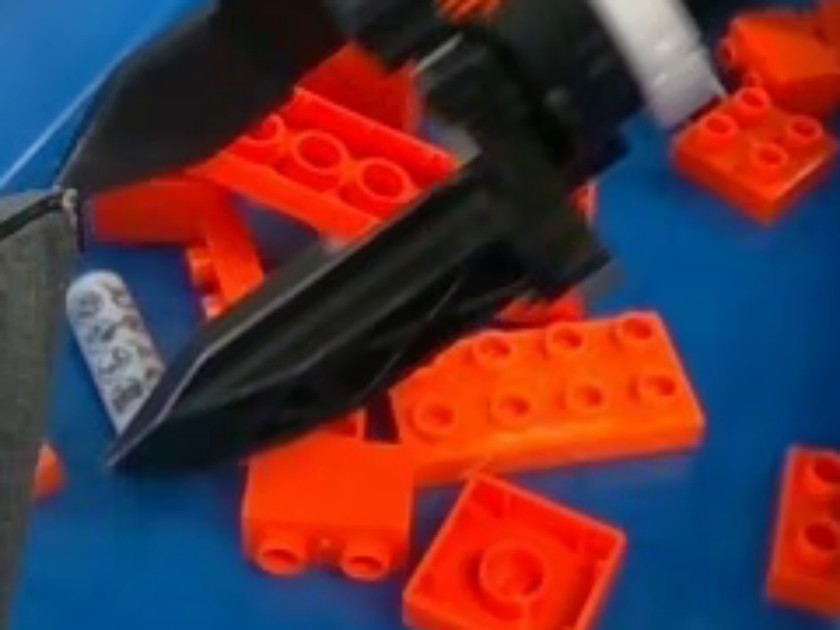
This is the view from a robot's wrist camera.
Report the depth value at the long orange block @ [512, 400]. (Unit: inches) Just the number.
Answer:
10.0
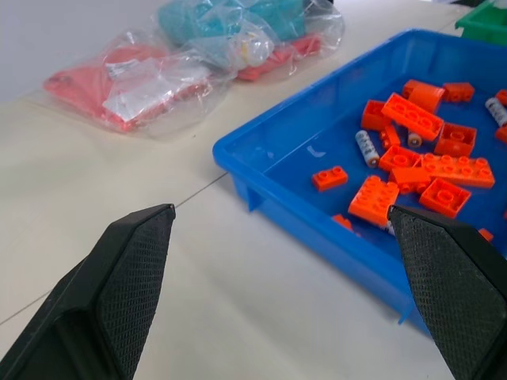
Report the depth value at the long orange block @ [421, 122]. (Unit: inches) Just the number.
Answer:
12.0
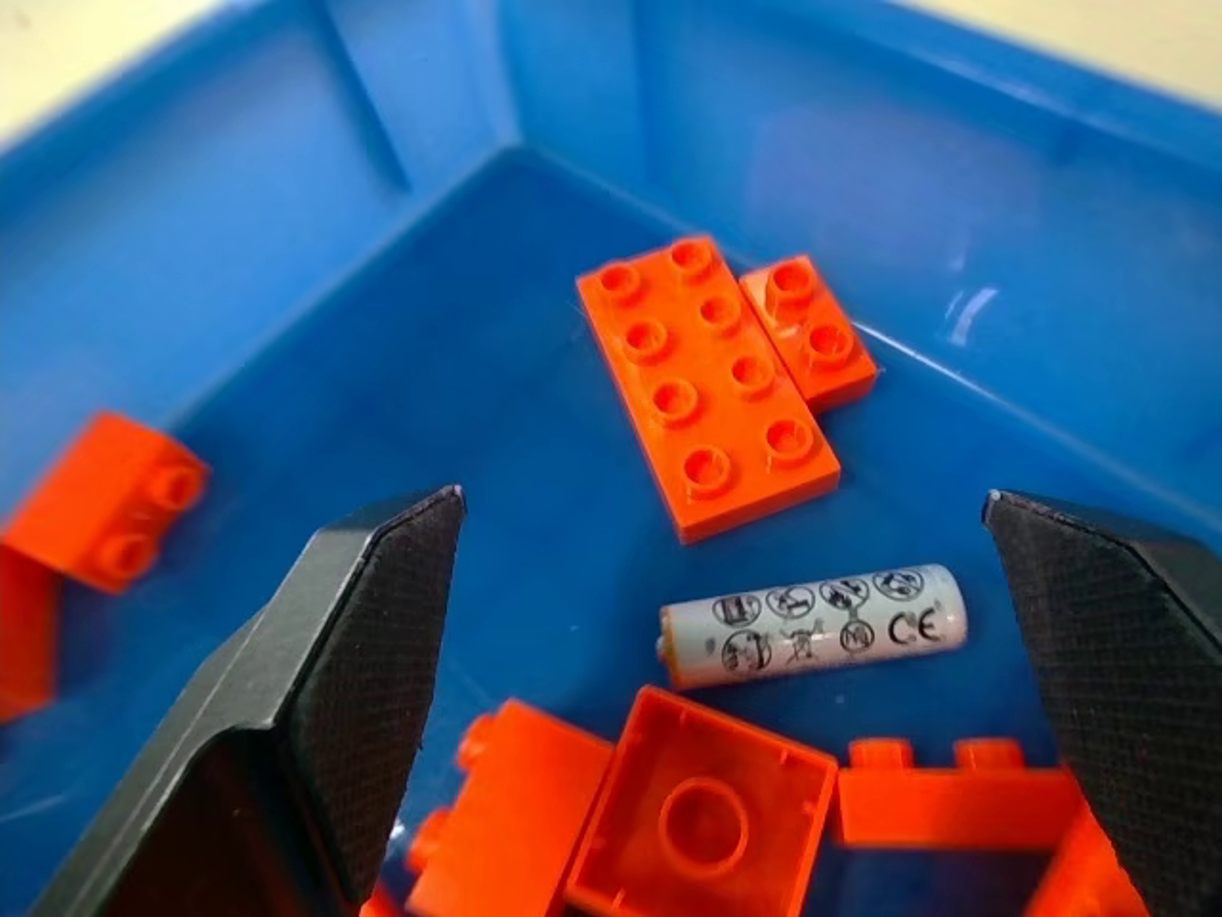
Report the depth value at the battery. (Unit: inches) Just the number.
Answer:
5.0
